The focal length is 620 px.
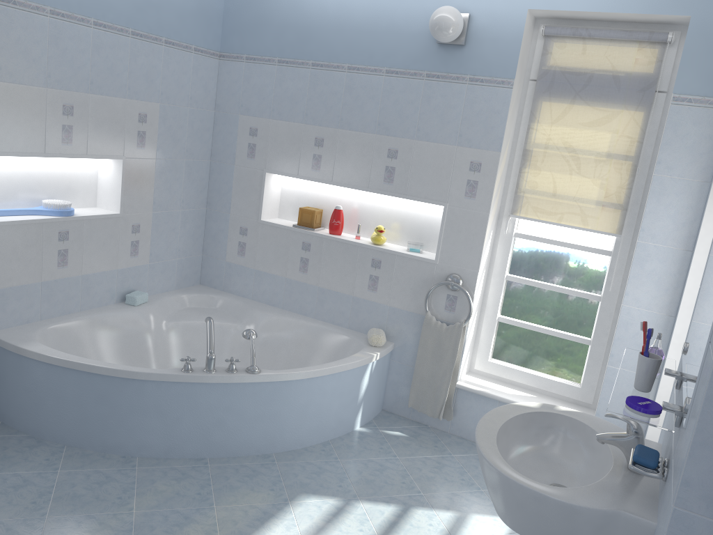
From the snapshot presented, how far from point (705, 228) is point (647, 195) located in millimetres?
430

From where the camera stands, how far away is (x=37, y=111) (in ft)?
10.00

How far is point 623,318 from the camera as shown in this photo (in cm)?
316

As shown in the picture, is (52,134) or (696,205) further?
(52,134)

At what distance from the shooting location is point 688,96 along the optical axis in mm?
2899

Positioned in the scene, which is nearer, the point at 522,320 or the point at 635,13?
the point at 635,13

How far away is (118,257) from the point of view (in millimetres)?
3712

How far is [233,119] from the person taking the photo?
13.5ft

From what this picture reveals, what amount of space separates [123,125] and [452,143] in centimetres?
188

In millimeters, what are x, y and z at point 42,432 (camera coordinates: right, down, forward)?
(-1535, 806, 3022)

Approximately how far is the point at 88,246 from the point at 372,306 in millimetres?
1686

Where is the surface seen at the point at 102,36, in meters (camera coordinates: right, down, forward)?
(-1.35, -1.22, 3.28)

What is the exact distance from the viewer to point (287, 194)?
423cm

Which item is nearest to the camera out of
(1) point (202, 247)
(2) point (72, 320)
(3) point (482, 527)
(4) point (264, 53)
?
(3) point (482, 527)

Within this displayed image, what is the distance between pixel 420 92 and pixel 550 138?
765mm

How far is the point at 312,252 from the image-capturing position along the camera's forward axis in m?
3.97

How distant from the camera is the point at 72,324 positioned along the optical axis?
3418 millimetres

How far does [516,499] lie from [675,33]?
99.9 inches

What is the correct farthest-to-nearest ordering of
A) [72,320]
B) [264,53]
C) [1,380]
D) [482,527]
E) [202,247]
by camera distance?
[202,247], [264,53], [72,320], [1,380], [482,527]

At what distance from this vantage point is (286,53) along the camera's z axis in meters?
3.86

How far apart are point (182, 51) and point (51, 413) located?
7.31 ft

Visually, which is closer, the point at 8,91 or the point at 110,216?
the point at 8,91

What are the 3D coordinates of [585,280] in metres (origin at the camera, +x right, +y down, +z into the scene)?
(1.27, 0.07, 3.42)
